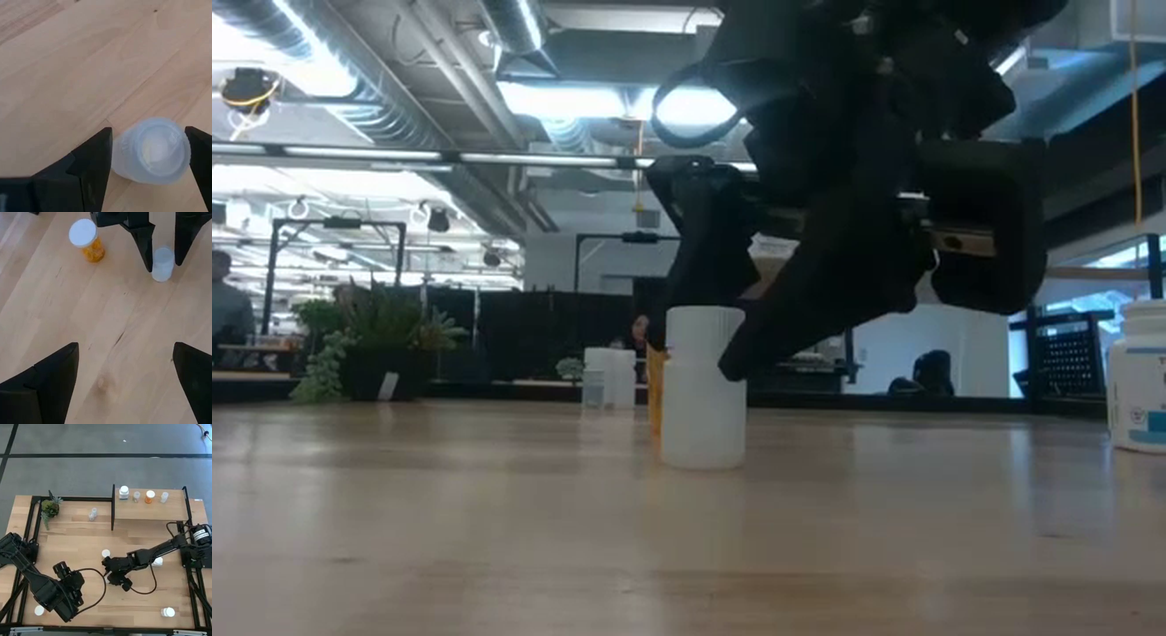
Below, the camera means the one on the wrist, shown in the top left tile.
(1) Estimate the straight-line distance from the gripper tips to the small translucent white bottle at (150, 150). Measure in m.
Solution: 0.019 meters.
